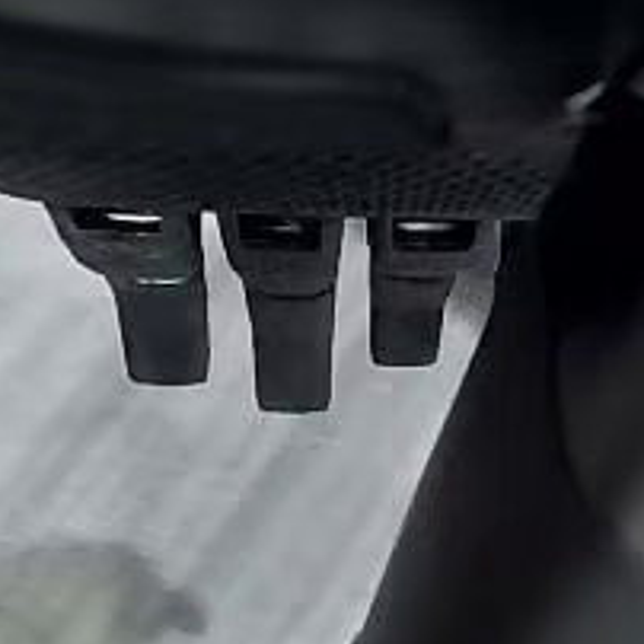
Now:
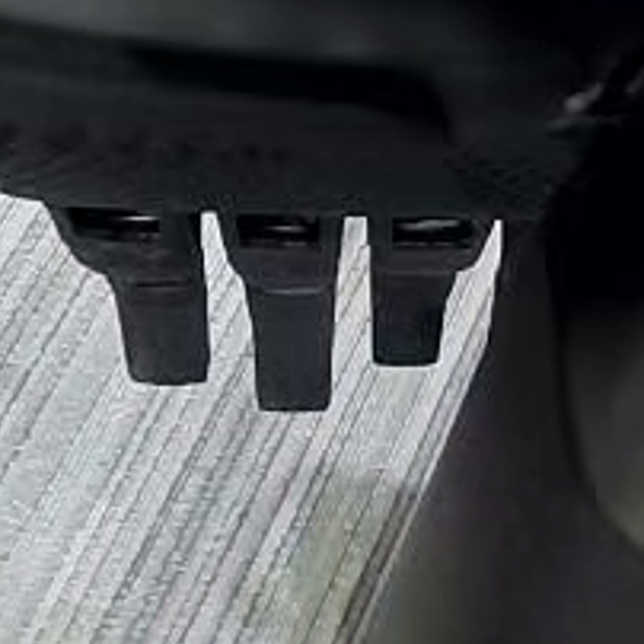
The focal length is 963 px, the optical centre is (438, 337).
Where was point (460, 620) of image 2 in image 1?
on the gripper
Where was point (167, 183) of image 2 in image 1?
on the gripper
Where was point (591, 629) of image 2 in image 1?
on the gripper
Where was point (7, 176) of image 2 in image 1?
on the gripper
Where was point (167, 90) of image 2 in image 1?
on the gripper
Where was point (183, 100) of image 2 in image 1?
on the gripper
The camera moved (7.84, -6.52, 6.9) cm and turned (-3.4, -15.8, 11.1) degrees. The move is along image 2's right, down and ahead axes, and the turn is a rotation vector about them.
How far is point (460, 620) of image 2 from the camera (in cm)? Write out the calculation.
Match in image 1: it moves with the camera, so can't triangulate
Estimated depth ≈ 7.4 cm
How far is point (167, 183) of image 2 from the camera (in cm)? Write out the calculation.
Match in image 1: it moves with the camera, so can't triangulate
Estimated depth ≈ 7.9 cm
